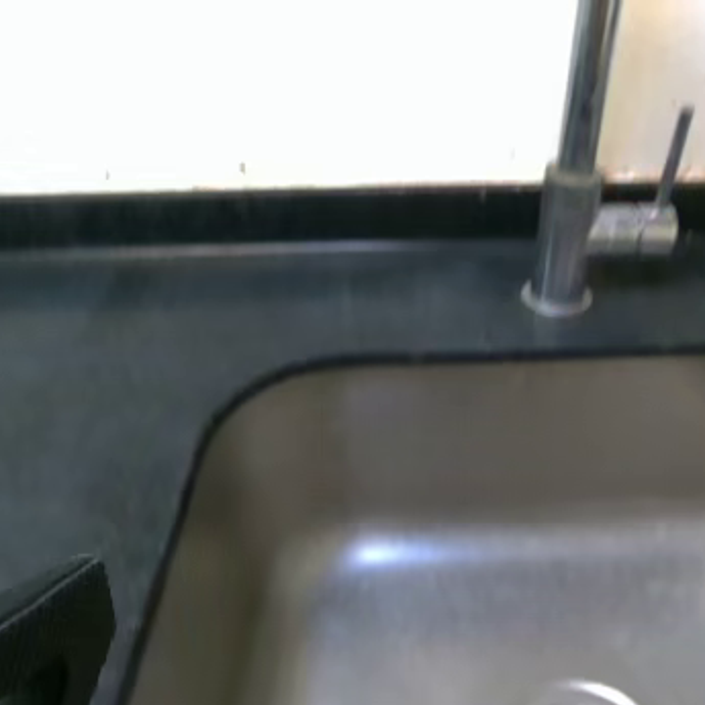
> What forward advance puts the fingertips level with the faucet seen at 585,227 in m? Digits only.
0.344
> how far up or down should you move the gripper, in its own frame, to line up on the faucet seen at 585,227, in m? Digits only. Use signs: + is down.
0.041
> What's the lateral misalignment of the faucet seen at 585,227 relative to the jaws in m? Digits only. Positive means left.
-0.088
